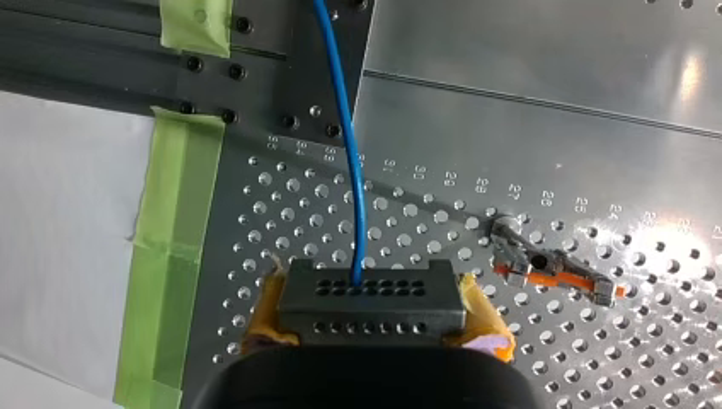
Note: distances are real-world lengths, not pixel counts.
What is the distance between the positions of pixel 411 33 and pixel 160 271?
23.4cm

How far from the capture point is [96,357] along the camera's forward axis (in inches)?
14.80

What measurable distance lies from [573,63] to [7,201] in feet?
1.323

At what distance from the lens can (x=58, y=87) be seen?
371 millimetres

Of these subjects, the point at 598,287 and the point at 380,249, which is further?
the point at 380,249

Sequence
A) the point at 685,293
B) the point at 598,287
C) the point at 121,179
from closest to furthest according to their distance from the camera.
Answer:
the point at 598,287
the point at 685,293
the point at 121,179

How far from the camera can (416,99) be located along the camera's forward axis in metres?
0.325

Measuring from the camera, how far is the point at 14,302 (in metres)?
0.386

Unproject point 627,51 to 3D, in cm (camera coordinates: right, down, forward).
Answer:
(15.6, -9.8, 30.3)

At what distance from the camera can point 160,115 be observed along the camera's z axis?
351 mm

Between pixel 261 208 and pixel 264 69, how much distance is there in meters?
0.092

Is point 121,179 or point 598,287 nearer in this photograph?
point 598,287

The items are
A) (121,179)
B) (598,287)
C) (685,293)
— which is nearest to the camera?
(598,287)

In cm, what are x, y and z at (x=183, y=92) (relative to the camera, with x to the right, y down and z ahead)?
(-12.2, -8.5, 34.8)

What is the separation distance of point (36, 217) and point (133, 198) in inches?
3.16

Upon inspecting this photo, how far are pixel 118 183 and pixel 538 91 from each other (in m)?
0.288

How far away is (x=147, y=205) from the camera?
14.13 inches

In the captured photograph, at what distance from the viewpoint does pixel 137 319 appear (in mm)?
368

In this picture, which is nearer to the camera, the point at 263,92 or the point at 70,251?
the point at 263,92

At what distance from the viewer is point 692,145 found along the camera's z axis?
30.2 cm

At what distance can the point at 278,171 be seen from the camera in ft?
1.125

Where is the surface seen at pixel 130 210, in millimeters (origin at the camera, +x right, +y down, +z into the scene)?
(-164, -6, 362)

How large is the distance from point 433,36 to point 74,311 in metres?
0.317
